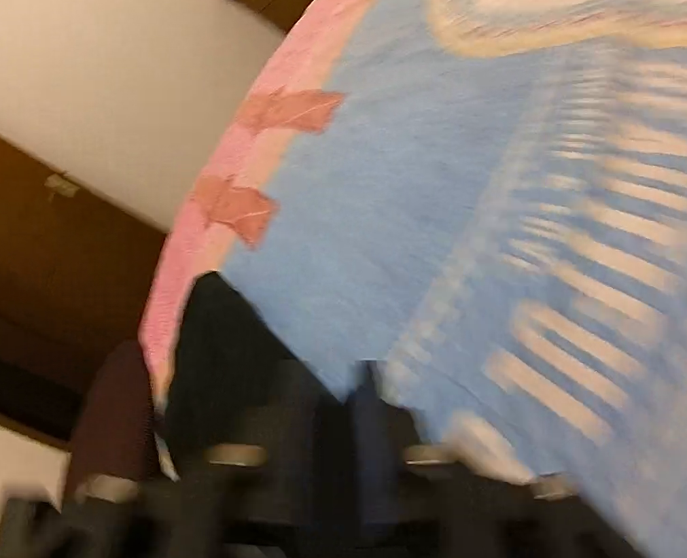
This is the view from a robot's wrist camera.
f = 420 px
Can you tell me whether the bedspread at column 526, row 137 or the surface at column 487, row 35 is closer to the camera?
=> Pretty sure it's the bedspread at column 526, row 137.
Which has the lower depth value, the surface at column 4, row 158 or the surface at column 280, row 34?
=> The surface at column 4, row 158 sits closer.
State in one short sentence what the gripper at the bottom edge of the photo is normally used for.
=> It is normally used for grasping and holding objects.
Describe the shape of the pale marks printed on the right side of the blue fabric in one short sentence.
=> They are mostly narrow, straight stripes lying in roughly parallel rows.
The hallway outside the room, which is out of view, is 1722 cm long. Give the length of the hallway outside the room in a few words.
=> 1722 cm
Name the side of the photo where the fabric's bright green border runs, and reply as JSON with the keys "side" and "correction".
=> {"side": "left", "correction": "The fabric's border is pink, not bright green."}
